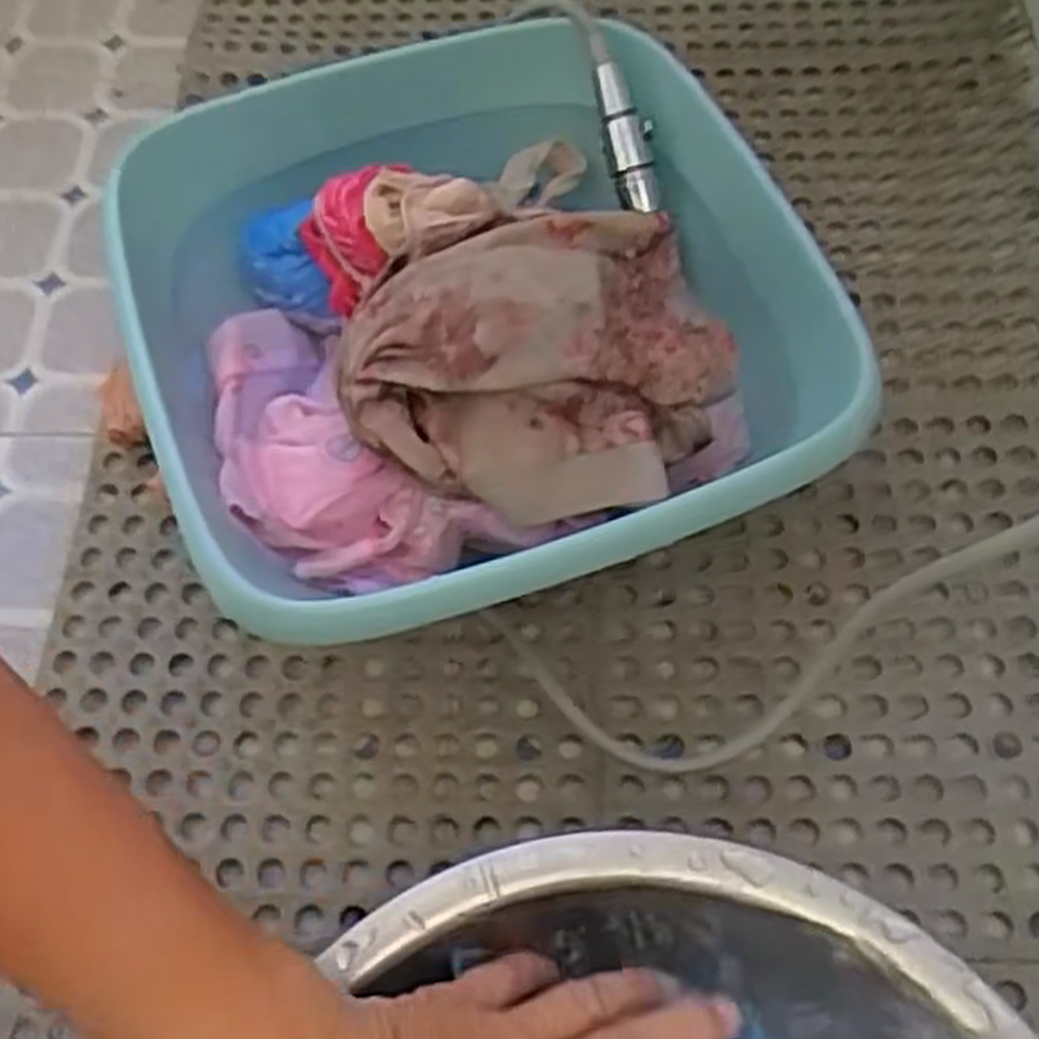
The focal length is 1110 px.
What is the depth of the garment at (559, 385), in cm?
47.8
